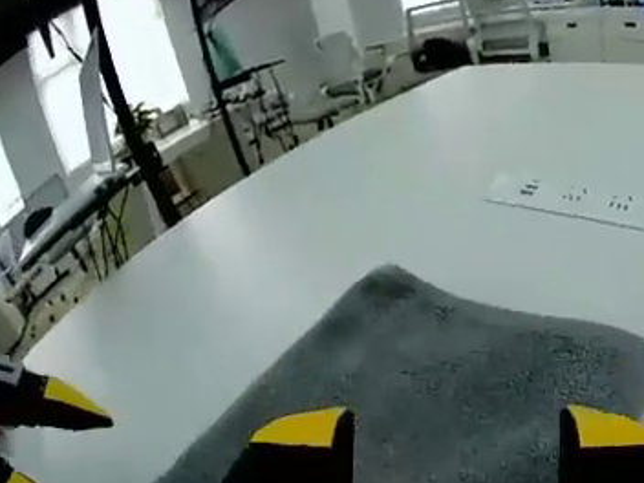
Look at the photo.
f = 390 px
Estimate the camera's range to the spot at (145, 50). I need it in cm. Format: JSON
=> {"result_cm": 402.3}
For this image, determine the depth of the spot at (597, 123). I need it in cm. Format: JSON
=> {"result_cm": 37.5}
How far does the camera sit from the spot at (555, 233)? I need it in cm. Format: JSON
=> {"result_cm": 24.8}
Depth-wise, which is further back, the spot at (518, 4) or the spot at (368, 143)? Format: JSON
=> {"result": "spot at (518, 4)"}
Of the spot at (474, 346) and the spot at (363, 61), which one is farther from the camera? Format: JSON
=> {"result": "spot at (363, 61)"}
